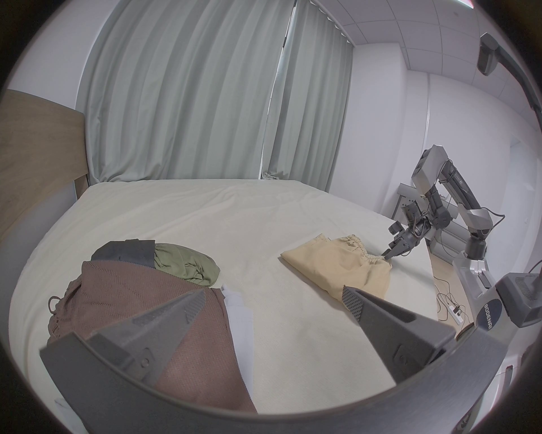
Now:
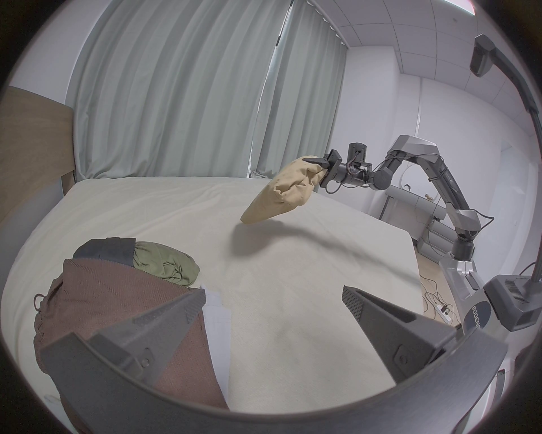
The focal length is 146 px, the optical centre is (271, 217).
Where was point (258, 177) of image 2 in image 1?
[270, 178]
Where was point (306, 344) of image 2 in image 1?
[326, 342]
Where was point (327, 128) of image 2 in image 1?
[337, 128]
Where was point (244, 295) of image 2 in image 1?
[265, 296]
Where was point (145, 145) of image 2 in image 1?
[158, 149]
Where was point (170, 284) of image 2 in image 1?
[192, 285]
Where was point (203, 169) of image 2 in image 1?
[216, 172]
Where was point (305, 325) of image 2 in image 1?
[325, 324]
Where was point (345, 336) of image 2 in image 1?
[363, 334]
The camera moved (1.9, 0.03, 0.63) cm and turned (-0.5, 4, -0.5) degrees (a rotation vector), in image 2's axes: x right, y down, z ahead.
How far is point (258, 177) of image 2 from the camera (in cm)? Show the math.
Same point in image 1: (270, 178)
Lens distortion: small
With the camera's turn undone = (270, 178) rotated by (0.5, -4, 0.5) degrees = (260, 176)
Parallax in x = 260 - 258 = 2 px, too small to triangulate
Estimated depth ~ 152.2 cm
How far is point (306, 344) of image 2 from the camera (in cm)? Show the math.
Same point in image 1: (326, 342)
Lens distortion: too large to triangulate
Estimated depth ~ 18.2 cm
